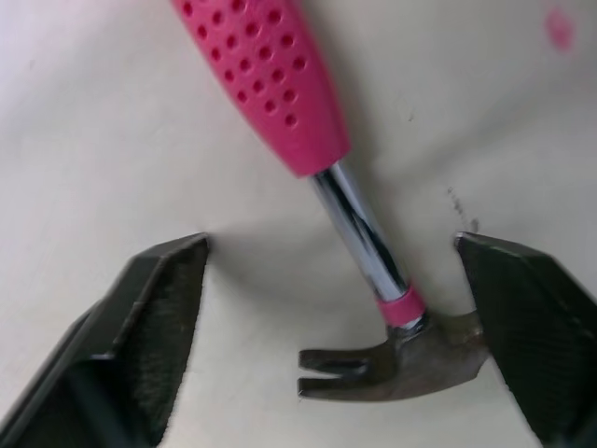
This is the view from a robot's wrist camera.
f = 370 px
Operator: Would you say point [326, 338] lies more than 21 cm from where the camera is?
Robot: No.
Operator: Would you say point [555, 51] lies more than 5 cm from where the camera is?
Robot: Yes.
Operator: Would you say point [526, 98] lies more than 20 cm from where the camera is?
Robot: No.
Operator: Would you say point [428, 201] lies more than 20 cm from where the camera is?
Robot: No.
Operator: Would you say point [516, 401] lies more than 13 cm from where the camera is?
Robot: No.
